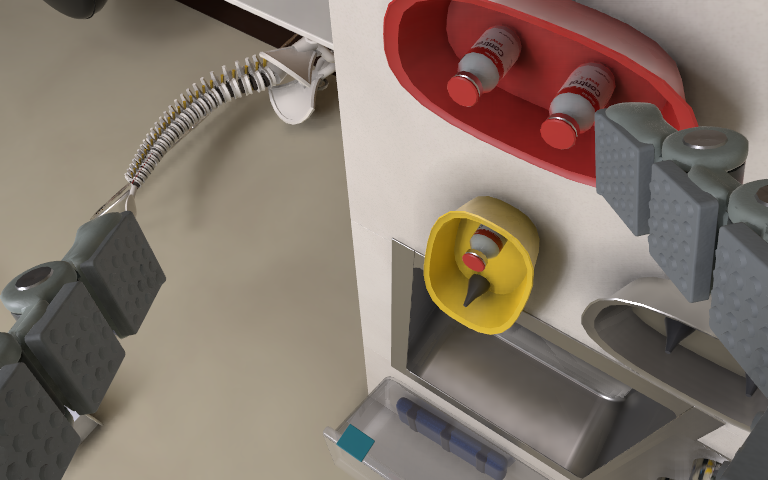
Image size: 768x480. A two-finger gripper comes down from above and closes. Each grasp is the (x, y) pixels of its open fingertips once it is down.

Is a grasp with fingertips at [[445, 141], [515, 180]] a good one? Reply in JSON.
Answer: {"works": false, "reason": "misses"}

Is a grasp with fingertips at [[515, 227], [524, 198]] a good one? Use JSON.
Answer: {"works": true}

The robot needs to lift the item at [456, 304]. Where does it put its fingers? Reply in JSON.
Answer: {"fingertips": [[423, 228], [469, 252]]}

